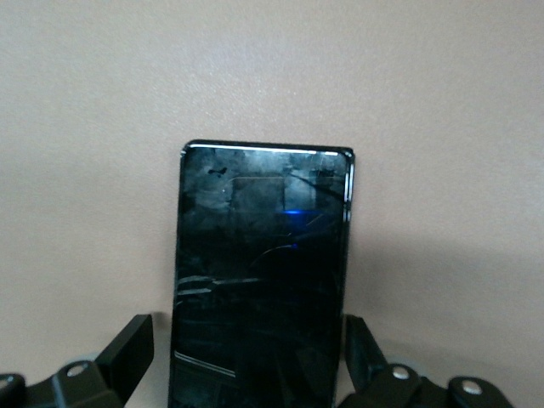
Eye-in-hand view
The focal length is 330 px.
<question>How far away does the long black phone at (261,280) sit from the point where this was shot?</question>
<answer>13.2 centimetres</answer>
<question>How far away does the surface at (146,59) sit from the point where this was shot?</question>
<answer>14.5 centimetres</answer>
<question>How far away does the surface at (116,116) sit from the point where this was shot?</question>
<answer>14.8 centimetres</answer>
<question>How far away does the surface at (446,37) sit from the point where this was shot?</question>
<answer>13.5 centimetres</answer>
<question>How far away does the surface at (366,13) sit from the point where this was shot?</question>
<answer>13.7 centimetres</answer>
